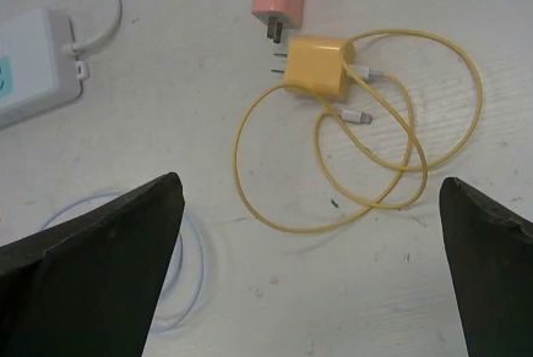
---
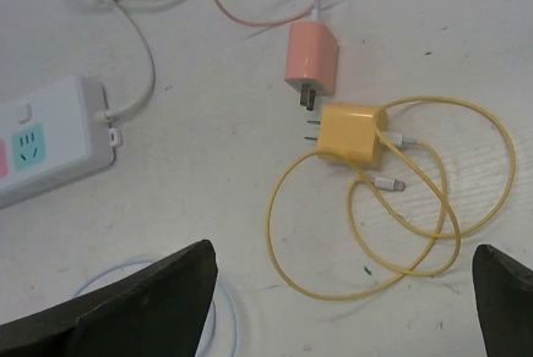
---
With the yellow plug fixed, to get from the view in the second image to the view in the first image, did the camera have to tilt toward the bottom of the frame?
yes
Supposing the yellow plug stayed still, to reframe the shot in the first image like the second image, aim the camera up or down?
up
